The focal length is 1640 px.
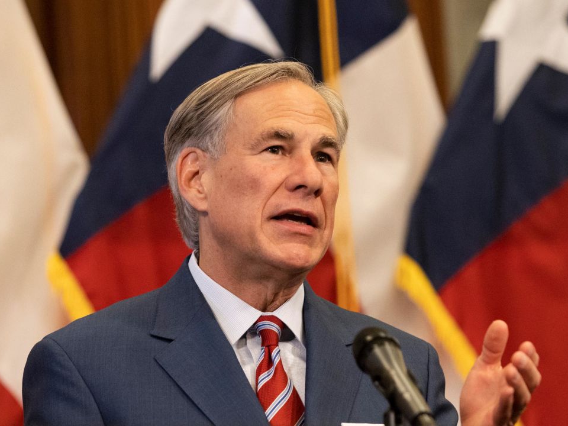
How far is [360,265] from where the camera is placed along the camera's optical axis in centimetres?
620

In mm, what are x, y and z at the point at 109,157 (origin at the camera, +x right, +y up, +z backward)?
(-603, 193, -5652)

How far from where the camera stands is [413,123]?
6.34m

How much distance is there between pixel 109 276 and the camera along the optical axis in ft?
18.6

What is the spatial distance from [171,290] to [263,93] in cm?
50

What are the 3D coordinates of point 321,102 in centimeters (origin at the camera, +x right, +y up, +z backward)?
(9, 26, -390)

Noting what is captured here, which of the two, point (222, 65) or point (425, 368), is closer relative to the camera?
point (425, 368)

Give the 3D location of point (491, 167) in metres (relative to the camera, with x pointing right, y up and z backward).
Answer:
(0.79, 0.17, -6.24)

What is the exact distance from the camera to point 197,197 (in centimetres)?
384

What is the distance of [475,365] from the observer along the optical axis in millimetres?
3263

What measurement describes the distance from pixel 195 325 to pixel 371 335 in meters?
1.04

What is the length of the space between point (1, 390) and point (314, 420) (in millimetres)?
2420

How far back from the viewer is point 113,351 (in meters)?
3.31

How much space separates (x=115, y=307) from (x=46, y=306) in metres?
1.98

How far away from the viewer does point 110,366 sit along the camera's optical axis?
325 cm

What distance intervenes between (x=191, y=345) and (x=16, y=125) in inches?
93.7

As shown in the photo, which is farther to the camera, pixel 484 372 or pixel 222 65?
pixel 222 65

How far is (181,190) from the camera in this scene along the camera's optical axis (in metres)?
3.87

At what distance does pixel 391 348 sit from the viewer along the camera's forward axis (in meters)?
2.45

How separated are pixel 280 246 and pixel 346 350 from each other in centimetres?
29
